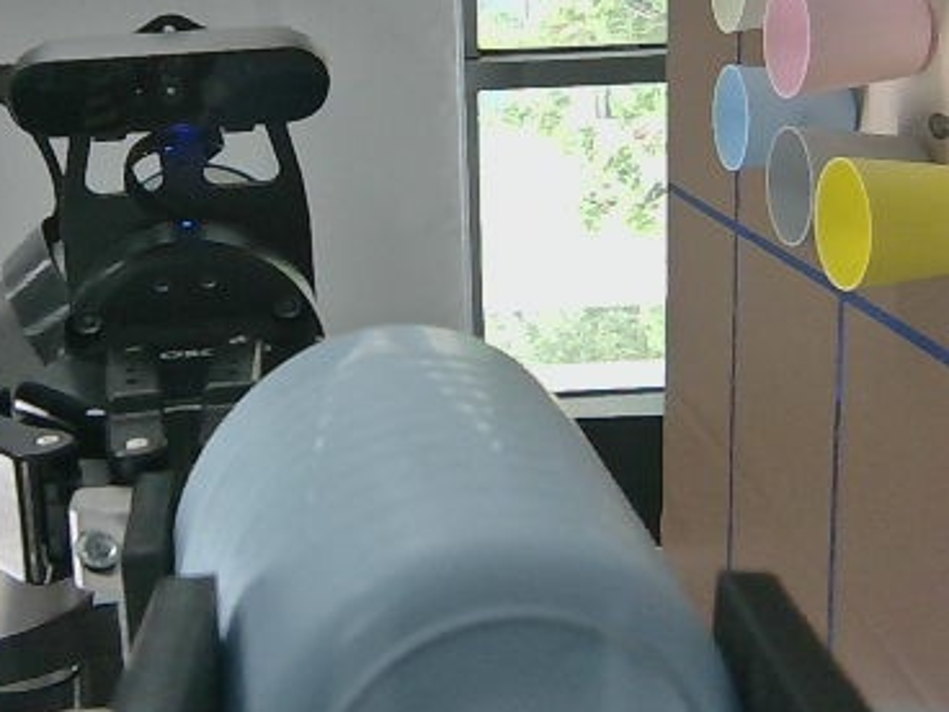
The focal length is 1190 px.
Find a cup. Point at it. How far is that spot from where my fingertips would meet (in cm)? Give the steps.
Where the fingertips would meet: pixel (469, 639), depth: about 16.0 cm
Cup: pixel (898, 223), depth: about 64.7 cm
Ahead = object depth - fingertip depth = 64.7 - 16.0 = 48.7 cm
Right of the fingertips: about 26.6 cm
Down from the fingertips: about -4.3 cm
Total distance = sqrt(ahead^2 + right^2 + down^2) = sqrt(48.7^2 + 26.6^2 + (-4.3)^2) = 55.7 cm
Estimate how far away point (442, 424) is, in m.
0.150
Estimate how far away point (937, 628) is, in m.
0.774
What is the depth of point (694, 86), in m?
1.221
